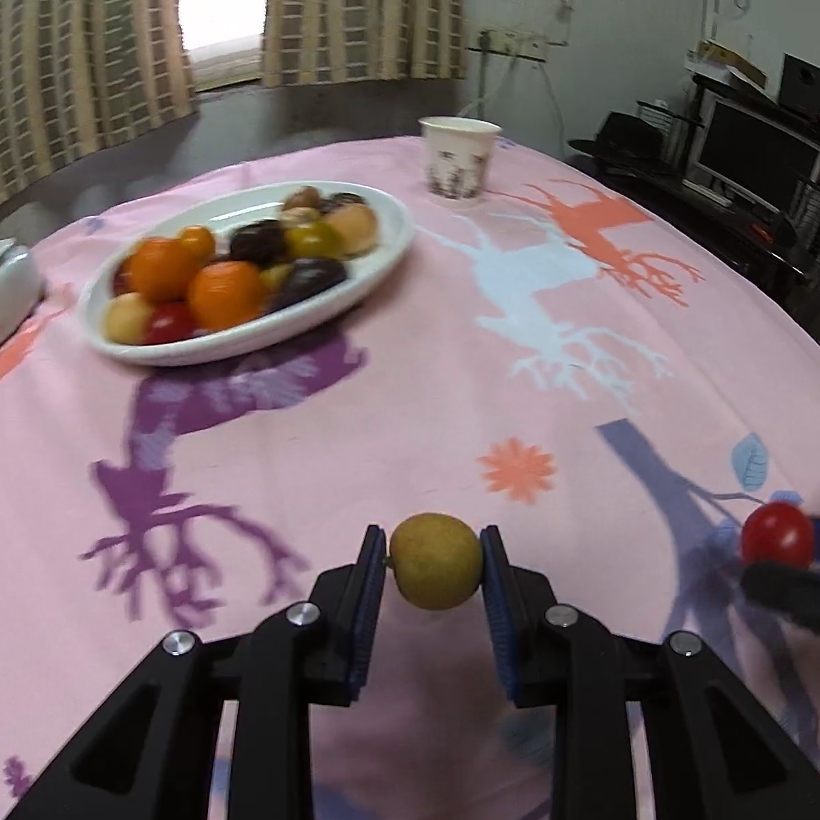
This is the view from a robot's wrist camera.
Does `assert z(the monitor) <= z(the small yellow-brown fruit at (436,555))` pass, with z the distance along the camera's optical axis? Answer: no
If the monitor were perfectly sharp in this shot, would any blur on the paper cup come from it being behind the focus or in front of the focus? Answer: in front of the focus
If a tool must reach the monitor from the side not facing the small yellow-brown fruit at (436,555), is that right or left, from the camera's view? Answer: right
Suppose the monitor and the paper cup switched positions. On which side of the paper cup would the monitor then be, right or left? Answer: left
